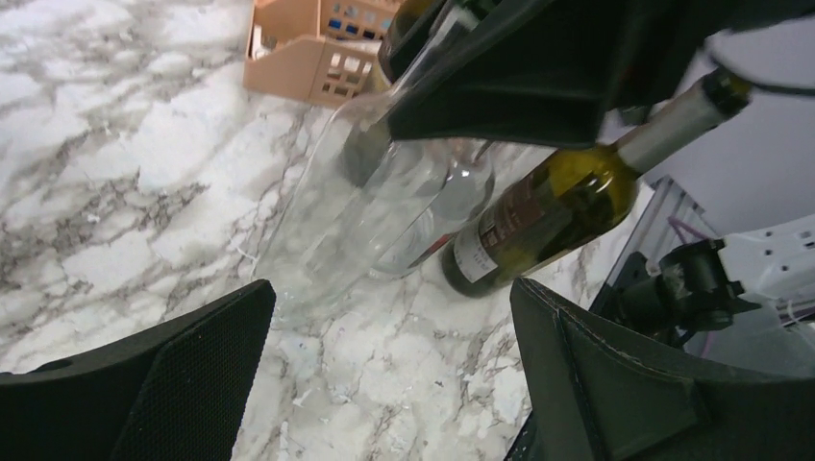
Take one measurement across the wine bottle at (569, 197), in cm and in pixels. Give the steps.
Actual size ≈ 28.6 cm
Edge pixels: (443, 269), (748, 98)
Size in the image = √((748 − 443)² + (269 − 98)²) = 350 px
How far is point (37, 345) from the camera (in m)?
0.29
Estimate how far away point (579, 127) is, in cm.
15.5
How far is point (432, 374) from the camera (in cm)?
39.6
